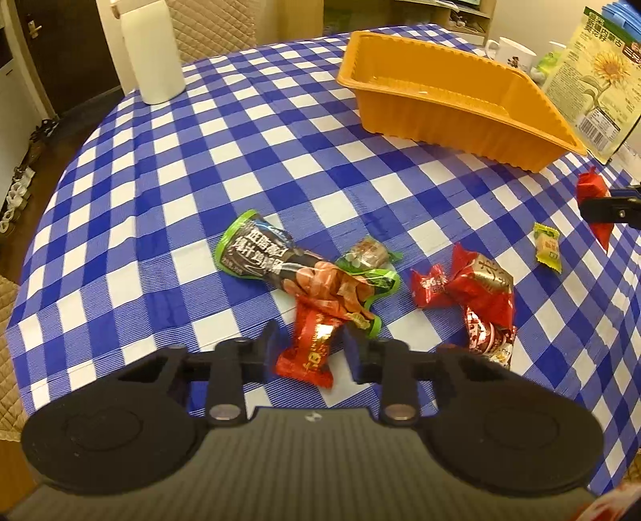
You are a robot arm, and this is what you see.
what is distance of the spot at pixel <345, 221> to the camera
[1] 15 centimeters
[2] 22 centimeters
[2]
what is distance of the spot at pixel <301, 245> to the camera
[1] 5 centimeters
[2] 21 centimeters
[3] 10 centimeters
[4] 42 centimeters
[2]
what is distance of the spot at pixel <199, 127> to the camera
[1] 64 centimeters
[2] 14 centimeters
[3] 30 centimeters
[3]
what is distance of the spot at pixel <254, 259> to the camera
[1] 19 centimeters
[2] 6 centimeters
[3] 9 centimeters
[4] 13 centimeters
[1]
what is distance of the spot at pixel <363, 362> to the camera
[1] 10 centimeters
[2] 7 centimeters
[1]
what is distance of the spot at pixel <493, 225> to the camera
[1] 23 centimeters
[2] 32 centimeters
[1]
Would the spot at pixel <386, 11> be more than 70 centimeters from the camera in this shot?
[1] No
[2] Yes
[2]
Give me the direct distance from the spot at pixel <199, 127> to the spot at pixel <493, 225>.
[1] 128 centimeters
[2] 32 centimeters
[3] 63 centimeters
[2]
